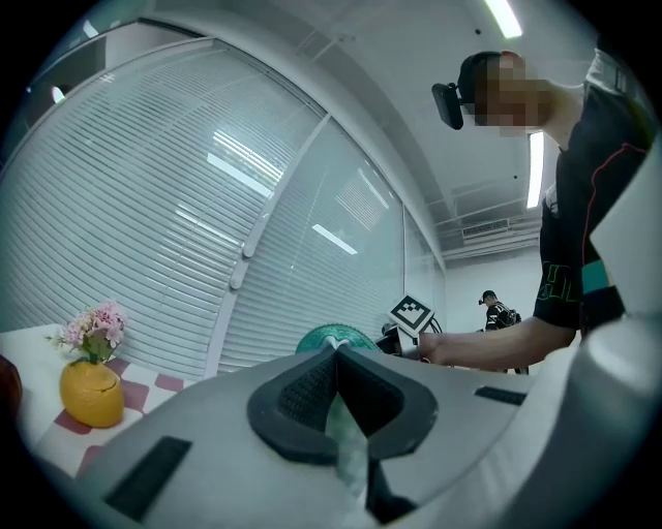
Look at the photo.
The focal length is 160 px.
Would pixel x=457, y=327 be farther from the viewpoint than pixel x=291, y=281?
yep

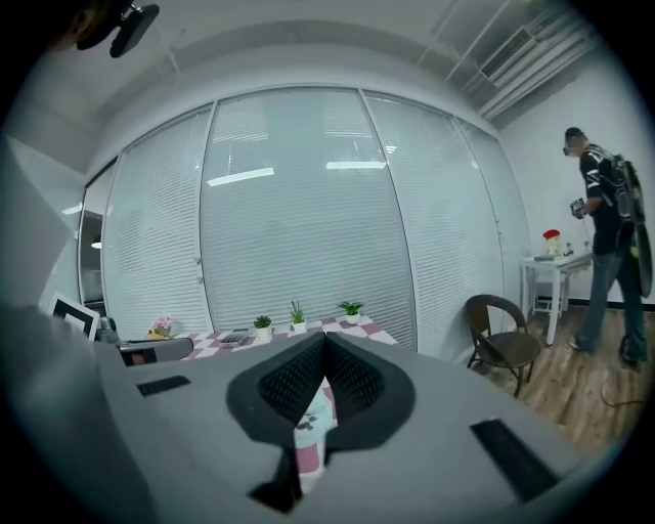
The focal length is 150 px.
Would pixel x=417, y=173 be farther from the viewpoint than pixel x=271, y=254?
yep

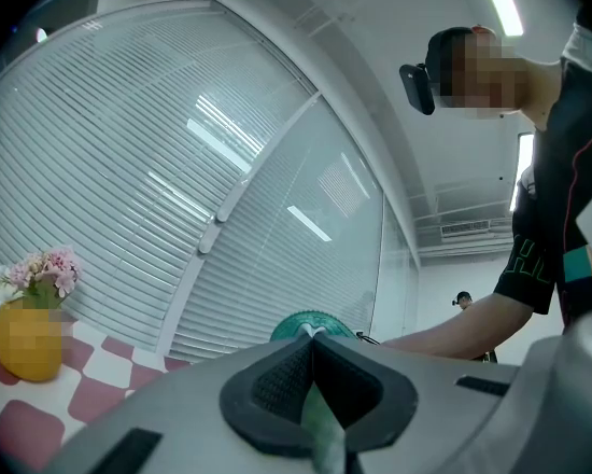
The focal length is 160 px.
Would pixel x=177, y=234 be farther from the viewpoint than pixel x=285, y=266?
nope

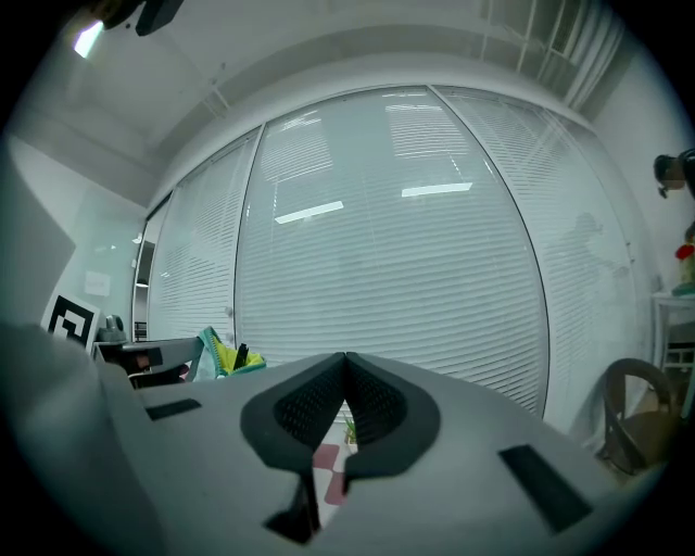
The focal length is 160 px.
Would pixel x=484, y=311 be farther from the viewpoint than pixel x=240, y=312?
nope

